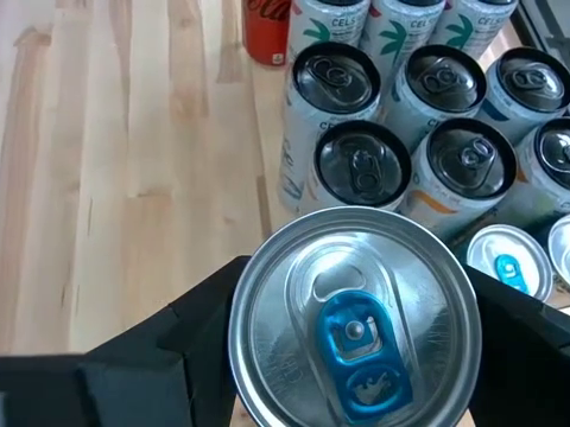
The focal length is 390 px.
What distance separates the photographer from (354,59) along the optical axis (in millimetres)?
235

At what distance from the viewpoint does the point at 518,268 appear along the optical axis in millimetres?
208

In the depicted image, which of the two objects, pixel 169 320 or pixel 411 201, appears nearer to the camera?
pixel 169 320

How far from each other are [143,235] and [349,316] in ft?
1.147

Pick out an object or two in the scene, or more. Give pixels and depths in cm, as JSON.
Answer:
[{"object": "slim energy drink can", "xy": [352, 320], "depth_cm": 7.5}]

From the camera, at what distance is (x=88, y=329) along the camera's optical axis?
356 millimetres

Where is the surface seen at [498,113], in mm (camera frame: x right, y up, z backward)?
(139, 66, -241)

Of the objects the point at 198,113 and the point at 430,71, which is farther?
the point at 198,113

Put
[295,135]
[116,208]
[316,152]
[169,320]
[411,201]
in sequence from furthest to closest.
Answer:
1. [116,208]
2. [295,135]
3. [411,201]
4. [316,152]
5. [169,320]

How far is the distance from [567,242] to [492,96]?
10.2 centimetres

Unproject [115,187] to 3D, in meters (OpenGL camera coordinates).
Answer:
(-0.173, 0.026, -0.409)

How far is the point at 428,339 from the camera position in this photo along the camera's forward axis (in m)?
0.075

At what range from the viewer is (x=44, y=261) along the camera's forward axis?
376mm

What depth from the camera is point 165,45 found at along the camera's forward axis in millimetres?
485

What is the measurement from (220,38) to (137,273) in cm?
30.9

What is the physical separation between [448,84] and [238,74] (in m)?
0.303

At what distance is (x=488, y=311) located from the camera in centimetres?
7.4

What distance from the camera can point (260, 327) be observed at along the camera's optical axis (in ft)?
0.255
